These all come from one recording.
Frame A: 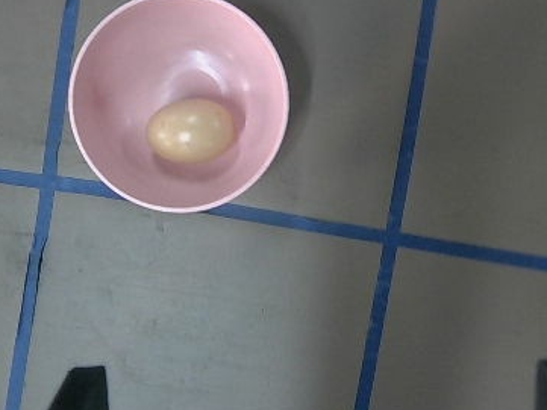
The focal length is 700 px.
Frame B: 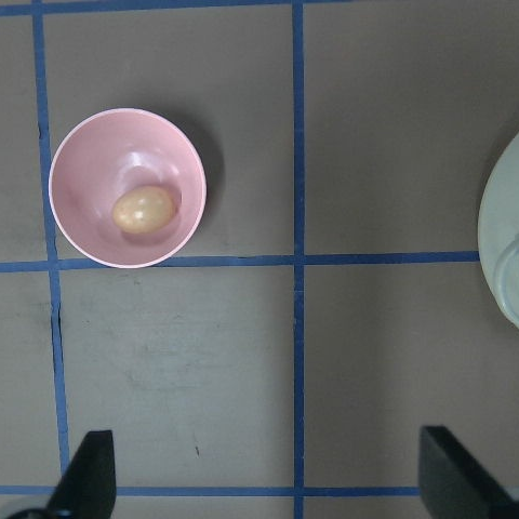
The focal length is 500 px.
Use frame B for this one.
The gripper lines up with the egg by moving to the left.
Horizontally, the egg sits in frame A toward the left.
